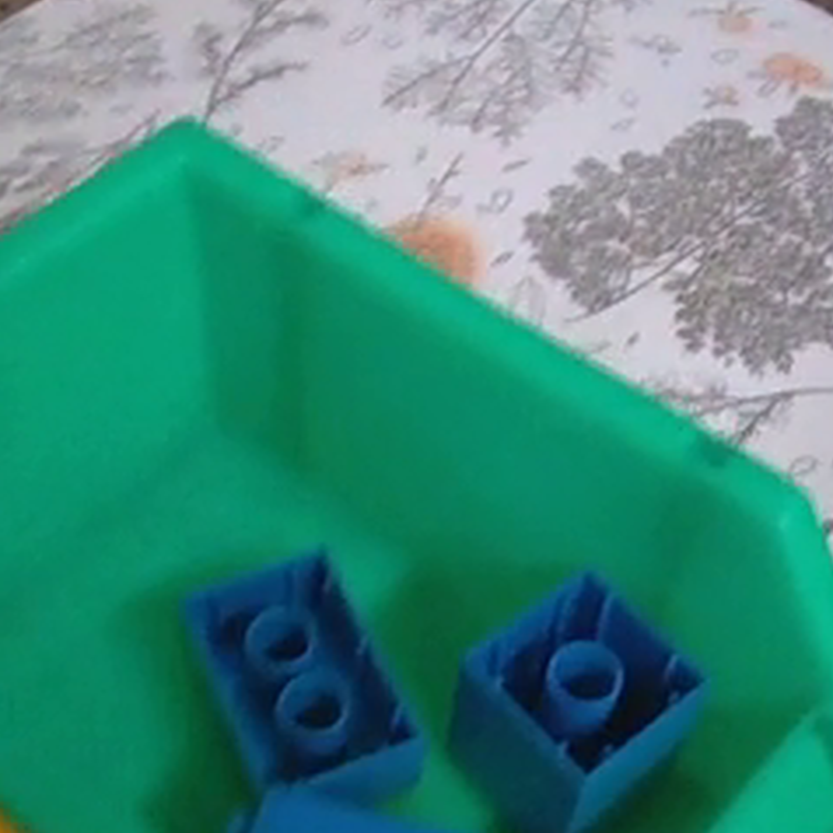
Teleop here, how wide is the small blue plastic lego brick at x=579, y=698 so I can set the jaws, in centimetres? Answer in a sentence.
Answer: To fit around the small blue plastic lego brick at x=579, y=698, the fingers should spread 4.4 centimeters.
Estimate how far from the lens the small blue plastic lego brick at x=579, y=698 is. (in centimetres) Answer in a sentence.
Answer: The distance from the camera to the small blue plastic lego brick at x=579, y=698 comes out to 24.7 centimeters.
